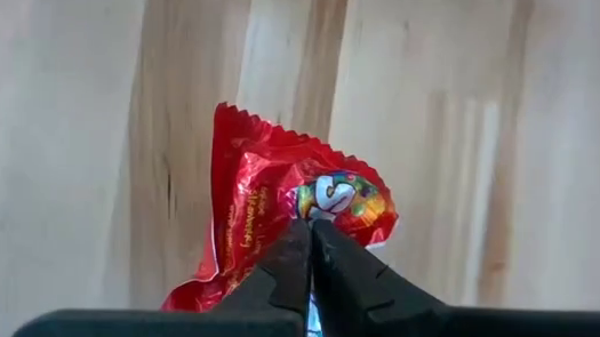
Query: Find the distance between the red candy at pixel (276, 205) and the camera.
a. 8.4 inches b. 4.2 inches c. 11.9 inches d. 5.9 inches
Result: b
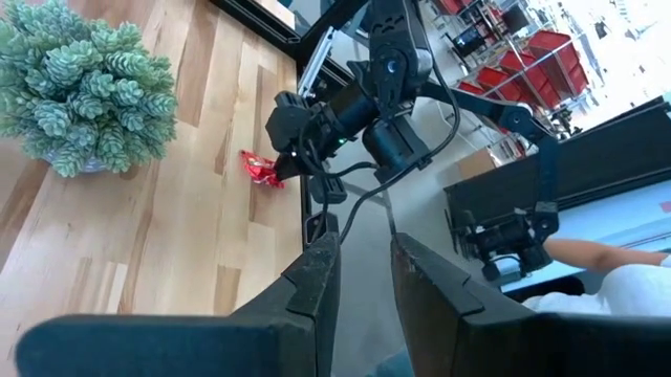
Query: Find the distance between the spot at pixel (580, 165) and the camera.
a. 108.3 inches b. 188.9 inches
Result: a
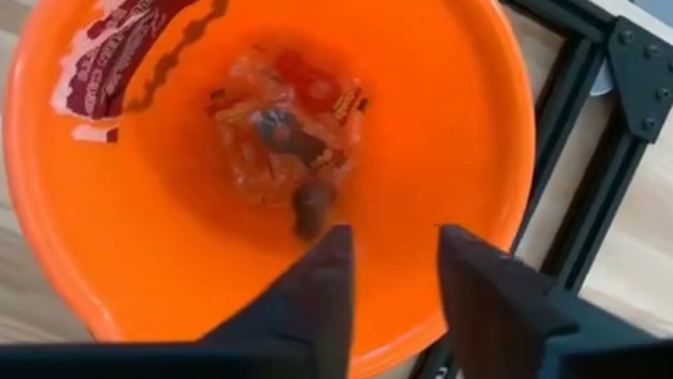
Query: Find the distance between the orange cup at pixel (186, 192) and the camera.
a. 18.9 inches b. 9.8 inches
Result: b
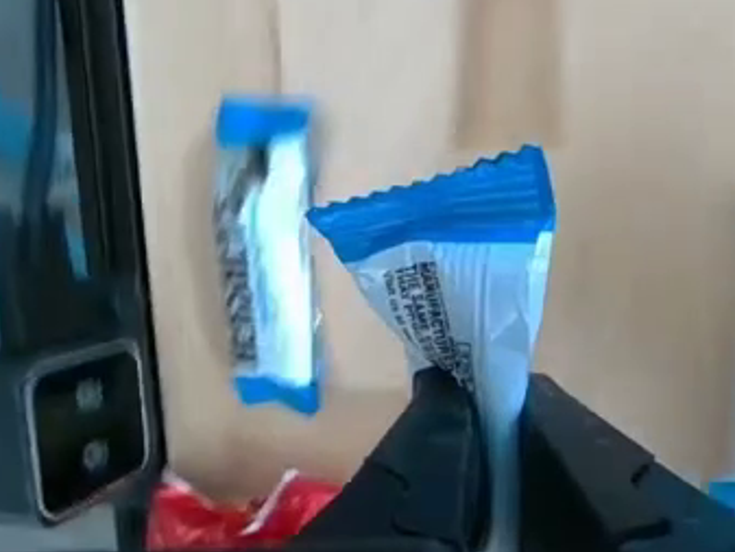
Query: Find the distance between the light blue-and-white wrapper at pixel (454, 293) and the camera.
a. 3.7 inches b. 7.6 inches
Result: a
